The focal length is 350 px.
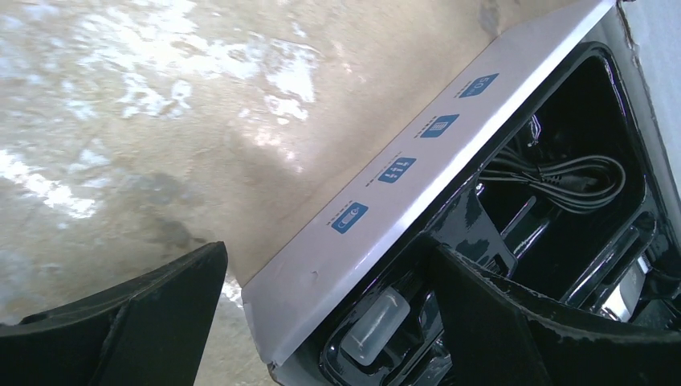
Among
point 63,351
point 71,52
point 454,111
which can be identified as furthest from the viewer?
point 454,111

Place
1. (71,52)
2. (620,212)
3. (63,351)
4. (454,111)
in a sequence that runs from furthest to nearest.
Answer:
(620,212) > (454,111) > (71,52) > (63,351)

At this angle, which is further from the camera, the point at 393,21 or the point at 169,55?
the point at 393,21

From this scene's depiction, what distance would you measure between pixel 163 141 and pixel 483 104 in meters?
0.13

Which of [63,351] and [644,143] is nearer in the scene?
[63,351]

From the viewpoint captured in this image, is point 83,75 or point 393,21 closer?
point 83,75

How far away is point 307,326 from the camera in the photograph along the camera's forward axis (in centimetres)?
12.1

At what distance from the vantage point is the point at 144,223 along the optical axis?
144mm

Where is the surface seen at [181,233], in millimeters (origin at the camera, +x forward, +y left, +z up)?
(150, 72, -16)

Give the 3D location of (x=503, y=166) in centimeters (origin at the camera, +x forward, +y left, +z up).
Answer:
(17.2, -7.9, 1.5)

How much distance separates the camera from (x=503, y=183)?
0.17 metres

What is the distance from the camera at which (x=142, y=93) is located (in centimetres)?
13.5

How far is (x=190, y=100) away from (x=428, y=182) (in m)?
0.10

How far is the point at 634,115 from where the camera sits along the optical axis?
168 mm

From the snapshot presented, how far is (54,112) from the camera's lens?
0.12 meters

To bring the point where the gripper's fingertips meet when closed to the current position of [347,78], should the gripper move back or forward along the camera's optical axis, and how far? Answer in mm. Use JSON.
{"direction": "forward", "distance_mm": 20}

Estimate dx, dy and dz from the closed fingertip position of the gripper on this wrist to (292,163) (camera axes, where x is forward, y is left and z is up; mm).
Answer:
(16, 17, 40)

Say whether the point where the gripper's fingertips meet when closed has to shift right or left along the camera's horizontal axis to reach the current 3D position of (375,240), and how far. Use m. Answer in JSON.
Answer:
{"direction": "right", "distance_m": 0.019}

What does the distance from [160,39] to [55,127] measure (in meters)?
0.05

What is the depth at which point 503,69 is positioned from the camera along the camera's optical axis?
15.9cm

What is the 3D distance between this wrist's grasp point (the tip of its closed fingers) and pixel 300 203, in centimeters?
3.3

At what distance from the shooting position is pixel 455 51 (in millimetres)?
190

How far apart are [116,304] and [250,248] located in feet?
0.27

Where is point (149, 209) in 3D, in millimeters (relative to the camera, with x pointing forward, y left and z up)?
(143, 82, -6)

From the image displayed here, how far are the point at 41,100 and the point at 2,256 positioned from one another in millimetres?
59

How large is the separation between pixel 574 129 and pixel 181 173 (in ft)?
0.64

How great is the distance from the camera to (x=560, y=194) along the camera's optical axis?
176mm
